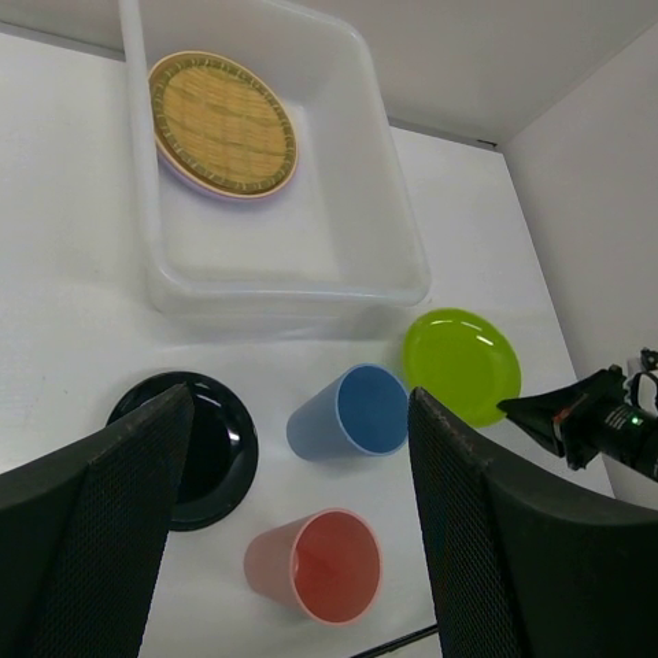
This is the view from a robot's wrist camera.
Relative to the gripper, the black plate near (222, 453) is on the left.
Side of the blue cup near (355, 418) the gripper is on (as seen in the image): left
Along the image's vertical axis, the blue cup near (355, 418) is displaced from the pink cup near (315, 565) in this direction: up.
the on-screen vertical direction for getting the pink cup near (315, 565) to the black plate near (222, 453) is up
